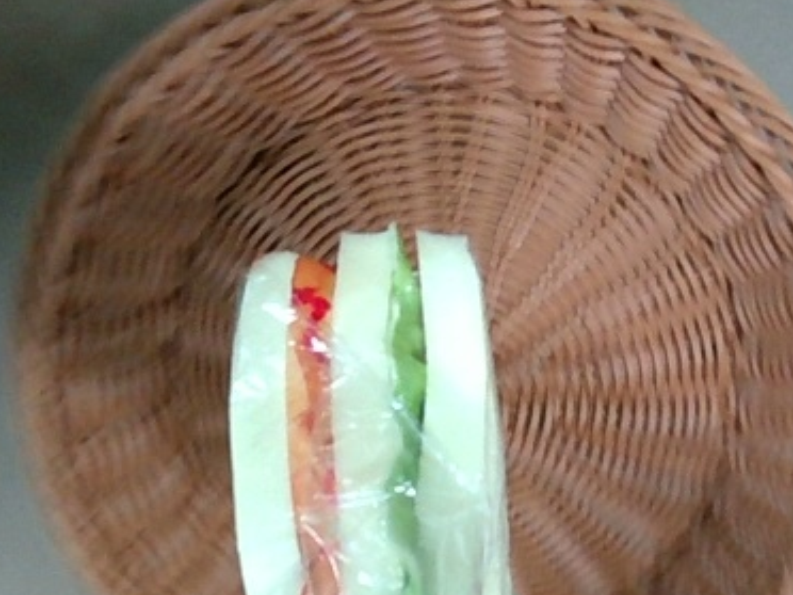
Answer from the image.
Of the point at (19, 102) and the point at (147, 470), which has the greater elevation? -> The point at (147, 470).
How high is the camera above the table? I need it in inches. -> 12.4 in.
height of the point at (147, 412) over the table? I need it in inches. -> 0.9 in.
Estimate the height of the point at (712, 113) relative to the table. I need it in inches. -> 2.0 in.
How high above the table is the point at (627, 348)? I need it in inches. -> 0.7 in.
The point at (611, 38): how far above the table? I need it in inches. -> 2.0 in.
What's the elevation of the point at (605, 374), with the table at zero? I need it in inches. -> 0.7 in.
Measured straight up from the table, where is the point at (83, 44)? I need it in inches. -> 0.0 in.
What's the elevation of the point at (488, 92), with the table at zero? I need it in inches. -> 0.7 in.
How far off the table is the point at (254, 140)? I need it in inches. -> 0.7 in.
